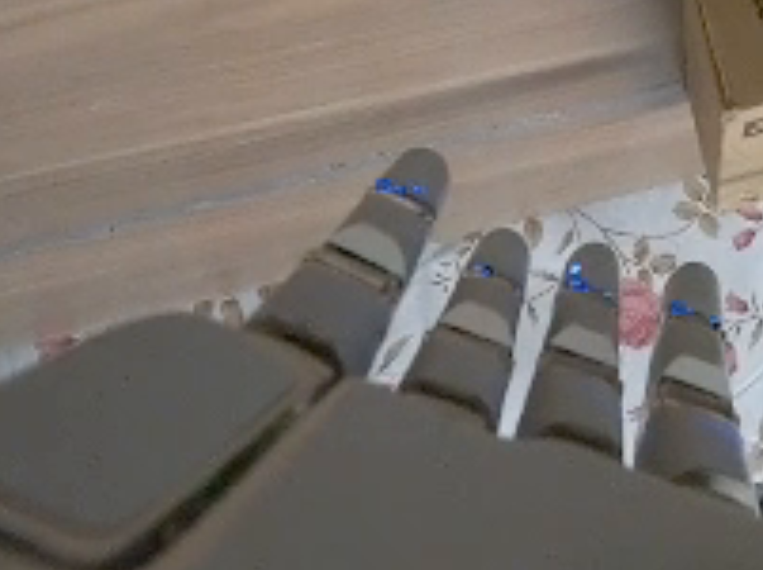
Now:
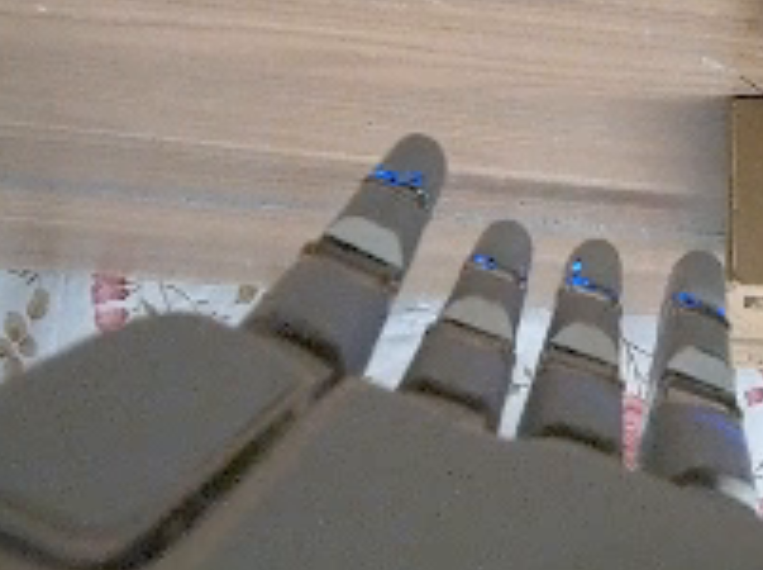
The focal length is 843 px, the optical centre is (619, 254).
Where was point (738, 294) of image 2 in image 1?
[737, 129]
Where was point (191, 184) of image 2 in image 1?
[108, 209]
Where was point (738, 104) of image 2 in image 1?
out of view
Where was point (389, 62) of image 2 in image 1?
out of view
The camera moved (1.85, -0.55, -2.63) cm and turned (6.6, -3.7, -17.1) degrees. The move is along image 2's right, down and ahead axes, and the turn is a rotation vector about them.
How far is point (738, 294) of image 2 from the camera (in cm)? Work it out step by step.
Same point in image 1: (737, 129)
Lens distortion: small, but non-square pixels can throw off triangulation
Depth ≈ 30.0 cm
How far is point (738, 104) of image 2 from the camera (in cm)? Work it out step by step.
Same point in image 1: out of view, so can't triangulate
Depth ≈ 30.2 cm
